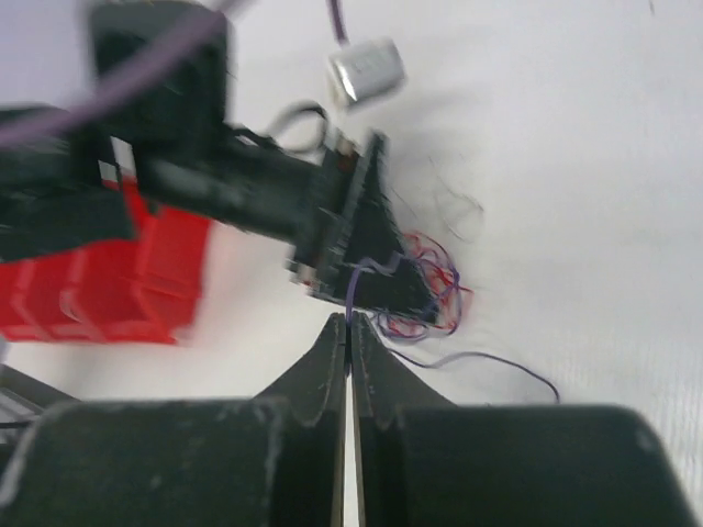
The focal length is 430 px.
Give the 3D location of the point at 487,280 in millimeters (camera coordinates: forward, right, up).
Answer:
(313, 98, -8)

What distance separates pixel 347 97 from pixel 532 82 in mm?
176

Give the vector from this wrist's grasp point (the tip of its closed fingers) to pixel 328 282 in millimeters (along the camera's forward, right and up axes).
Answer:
(95, -12, 10)

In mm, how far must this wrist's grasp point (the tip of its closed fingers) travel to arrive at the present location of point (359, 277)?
107

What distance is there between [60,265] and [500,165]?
544 mm

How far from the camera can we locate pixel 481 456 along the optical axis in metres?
0.031

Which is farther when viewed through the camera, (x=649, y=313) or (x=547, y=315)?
(x=547, y=315)

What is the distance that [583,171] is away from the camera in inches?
11.82

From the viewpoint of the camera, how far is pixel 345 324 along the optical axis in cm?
13.0

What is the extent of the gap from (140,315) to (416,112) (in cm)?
38.6

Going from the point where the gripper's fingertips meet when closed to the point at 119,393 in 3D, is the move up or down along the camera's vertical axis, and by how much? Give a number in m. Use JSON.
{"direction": "down", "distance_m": 0.127}

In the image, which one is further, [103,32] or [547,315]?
[547,315]

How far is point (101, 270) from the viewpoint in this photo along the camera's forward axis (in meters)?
0.476

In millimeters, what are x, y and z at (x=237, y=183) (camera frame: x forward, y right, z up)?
(257, -69, 51)

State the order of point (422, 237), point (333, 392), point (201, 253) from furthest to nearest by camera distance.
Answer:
point (201, 253) > point (422, 237) > point (333, 392)

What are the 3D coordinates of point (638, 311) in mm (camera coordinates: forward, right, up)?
(260, 175, -26)

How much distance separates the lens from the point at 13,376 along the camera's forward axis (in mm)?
639

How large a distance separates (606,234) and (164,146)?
0.282 metres

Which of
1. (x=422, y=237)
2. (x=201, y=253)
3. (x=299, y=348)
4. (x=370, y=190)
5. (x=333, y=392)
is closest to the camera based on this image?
(x=333, y=392)

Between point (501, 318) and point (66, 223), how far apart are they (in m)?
0.277

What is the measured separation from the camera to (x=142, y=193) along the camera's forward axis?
264 millimetres

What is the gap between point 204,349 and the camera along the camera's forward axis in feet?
1.445

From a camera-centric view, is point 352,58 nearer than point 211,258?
Yes

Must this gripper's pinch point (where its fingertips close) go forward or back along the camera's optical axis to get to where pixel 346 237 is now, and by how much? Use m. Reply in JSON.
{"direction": "forward", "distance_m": 0.097}

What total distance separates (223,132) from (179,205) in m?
0.058

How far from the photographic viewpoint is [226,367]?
41.8 cm

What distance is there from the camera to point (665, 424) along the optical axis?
0.238 metres
